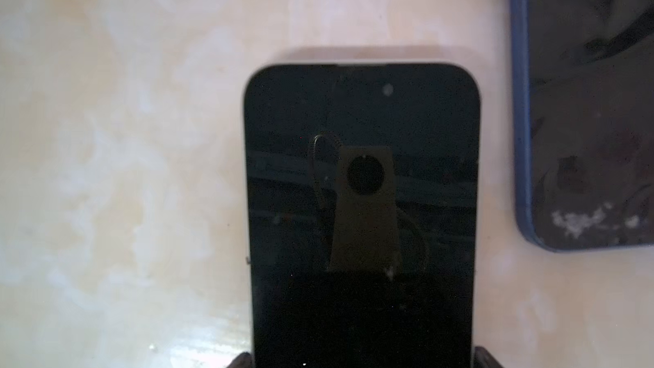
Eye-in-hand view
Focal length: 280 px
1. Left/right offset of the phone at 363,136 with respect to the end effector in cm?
Seen from the wrist camera, the phone at 363,136 is offset from the fingertips by 0.2 centimetres to the right.
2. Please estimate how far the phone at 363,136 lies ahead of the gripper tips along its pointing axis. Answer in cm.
The forward distance from the fingertips along the tool axis to the phone at 363,136 is 2.1 centimetres.
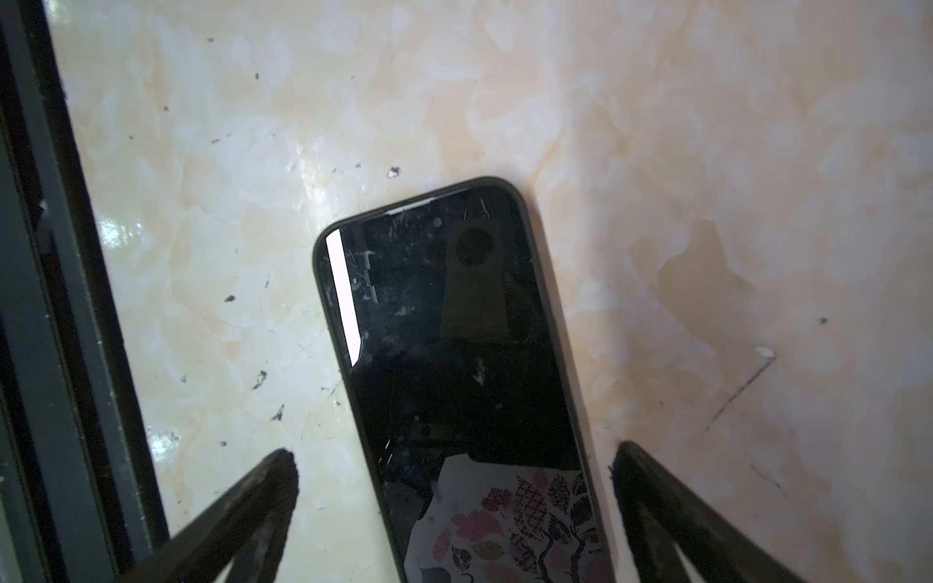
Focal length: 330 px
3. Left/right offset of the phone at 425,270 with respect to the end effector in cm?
Seen from the wrist camera, the phone is offset from the fingertips by 0.7 centimetres to the left.
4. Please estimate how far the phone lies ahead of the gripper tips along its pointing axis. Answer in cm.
The forward distance from the fingertips along the tool axis to the phone is 3.8 centimetres.
